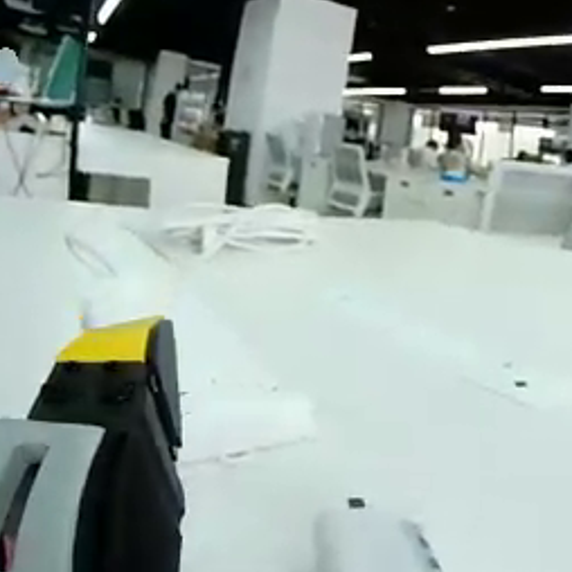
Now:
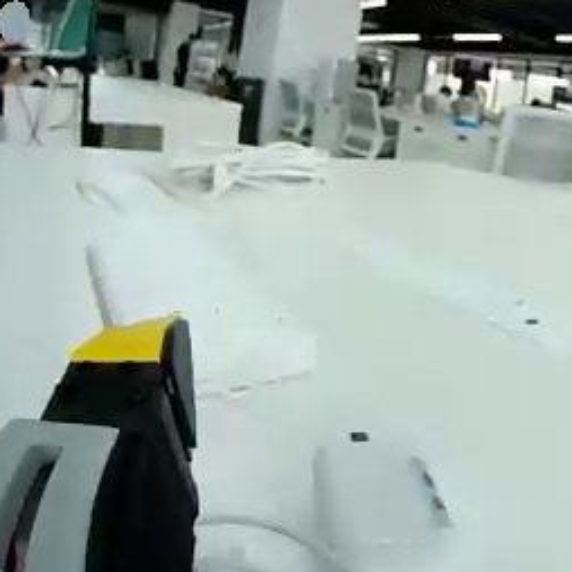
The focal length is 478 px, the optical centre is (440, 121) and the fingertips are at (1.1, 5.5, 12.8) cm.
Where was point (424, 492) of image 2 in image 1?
[420, 554]
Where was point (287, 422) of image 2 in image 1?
[284, 488]
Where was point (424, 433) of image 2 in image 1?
[420, 497]
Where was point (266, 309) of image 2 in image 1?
[260, 375]
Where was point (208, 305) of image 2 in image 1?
[202, 372]
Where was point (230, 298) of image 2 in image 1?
[224, 364]
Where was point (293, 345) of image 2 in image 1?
[289, 410]
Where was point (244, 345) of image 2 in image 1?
[240, 410]
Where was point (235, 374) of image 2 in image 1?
[232, 440]
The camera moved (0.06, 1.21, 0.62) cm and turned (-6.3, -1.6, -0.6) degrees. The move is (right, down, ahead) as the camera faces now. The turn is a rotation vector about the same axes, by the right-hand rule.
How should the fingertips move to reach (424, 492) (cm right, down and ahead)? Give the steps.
Same point in image 1: (420, 554)
Lens distortion: too large to triangulate
Depth by eye ≈ 10.6 cm
Right of the camera ≈ -0.5 cm
Down from the camera ≈ 10.7 cm
Offset = (right, down, depth) - fingertips = (-0.5, 10.7, 10.6) - (1.1, 5.5, 12.8) = (-1.6, 5.2, -2.2) cm
Between the fingers? no
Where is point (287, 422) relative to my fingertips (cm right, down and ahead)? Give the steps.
Same point in image 1: (284, 488)
Lens distortion: too large to triangulate
Depth by eye ≈ 17.8 cm
Right of the camera ≈ -7.0 cm
Down from the camera ≈ 13.8 cm
Offset = (right, down, depth) - fingertips = (-7.0, 13.8, 17.8) - (1.1, 5.5, 12.8) = (-8.1, 8.3, 5.0) cm
Between the fingers? no
